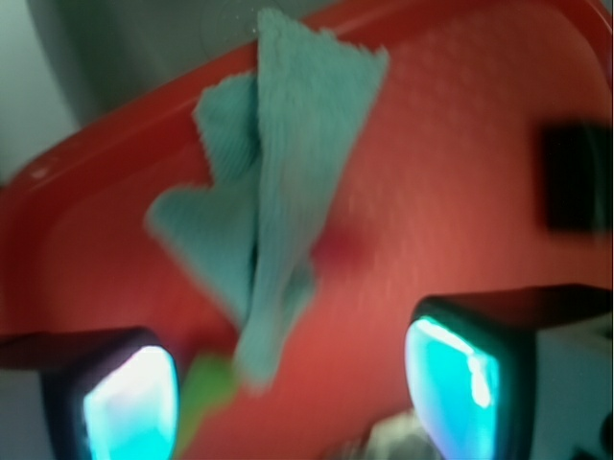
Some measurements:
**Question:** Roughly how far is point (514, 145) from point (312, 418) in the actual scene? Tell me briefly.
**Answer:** Taking depth into account, point (514, 145) and point (312, 418) are 12.6 centimetres apart.

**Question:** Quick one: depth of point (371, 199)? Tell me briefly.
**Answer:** Along the camera's viewing axis, point (371, 199) is 11.1 centimetres out.

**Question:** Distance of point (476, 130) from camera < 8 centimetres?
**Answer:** no

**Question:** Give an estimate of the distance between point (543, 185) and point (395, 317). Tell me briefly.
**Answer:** Measured point to point, point (543, 185) and point (395, 317) are 7.4 centimetres apart.

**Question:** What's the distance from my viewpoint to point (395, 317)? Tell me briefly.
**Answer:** In camera coordinates, point (395, 317) has a depth of 11.5 centimetres.

